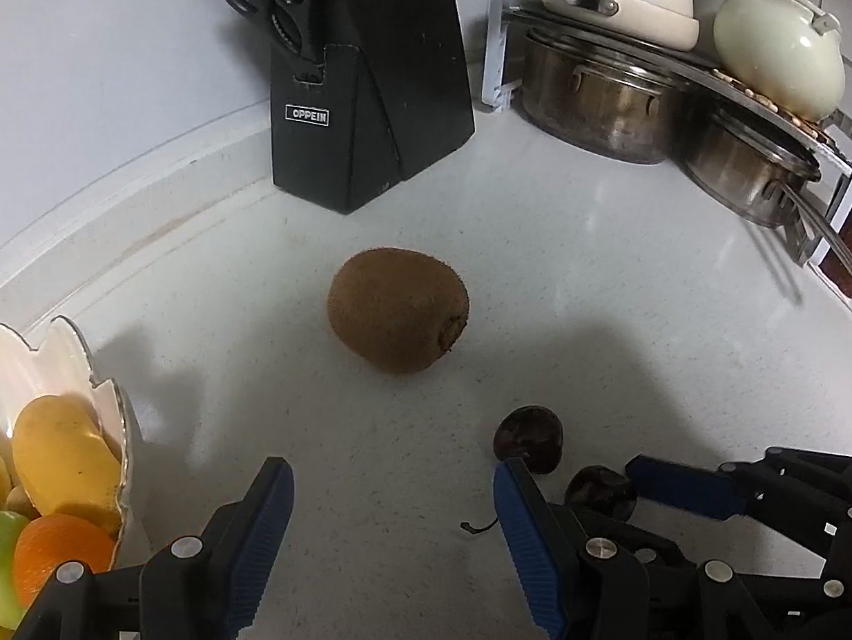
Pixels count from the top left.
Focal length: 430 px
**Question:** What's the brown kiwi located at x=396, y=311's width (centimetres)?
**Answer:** About 6.0 centimetres, judging by the image.

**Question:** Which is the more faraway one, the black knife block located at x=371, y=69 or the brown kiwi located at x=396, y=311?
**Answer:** It would be the black knife block.

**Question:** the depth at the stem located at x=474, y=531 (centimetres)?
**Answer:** Maybe 15.6 centimetres.

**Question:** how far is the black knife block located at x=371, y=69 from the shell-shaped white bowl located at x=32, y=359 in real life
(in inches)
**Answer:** I get 9.6 inches.

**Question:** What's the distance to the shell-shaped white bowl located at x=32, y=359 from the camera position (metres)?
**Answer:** Approximately 0.148 metres.

